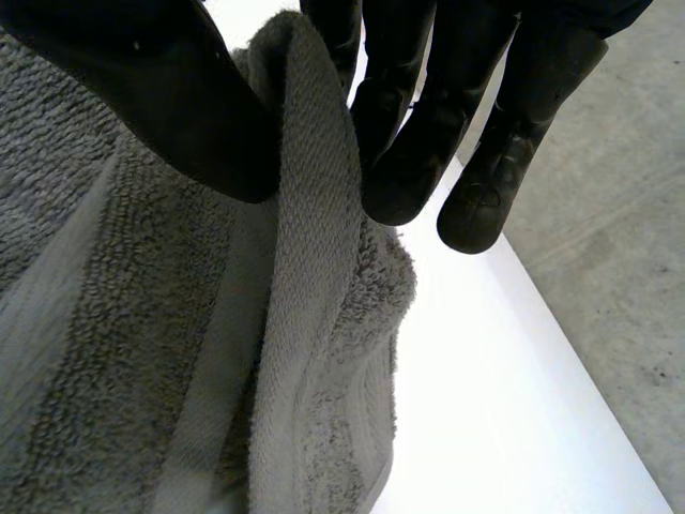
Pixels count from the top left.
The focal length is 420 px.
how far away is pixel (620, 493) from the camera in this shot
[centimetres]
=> roughly 42.2cm
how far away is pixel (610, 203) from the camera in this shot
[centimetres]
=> roughly 60.2cm
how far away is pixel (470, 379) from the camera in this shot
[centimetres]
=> roughly 34.3cm
